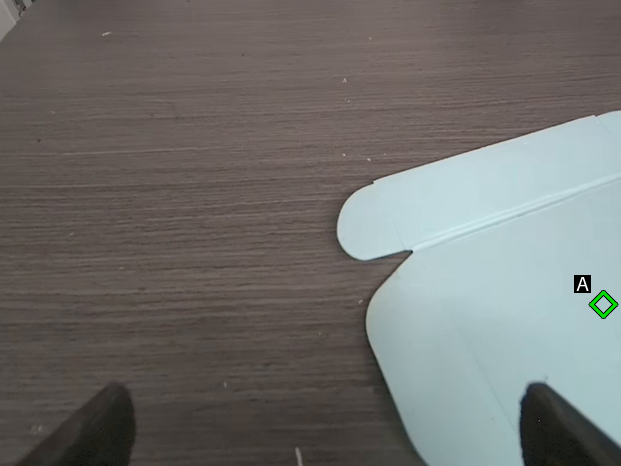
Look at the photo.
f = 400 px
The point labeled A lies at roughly 180mm from the camera.
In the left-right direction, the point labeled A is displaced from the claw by 128mm right.
